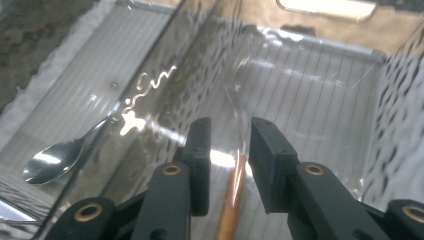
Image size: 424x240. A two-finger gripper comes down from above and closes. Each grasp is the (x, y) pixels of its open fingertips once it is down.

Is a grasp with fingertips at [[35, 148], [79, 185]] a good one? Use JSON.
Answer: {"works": true}

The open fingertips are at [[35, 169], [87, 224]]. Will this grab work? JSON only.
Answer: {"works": false, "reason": "blocked"}

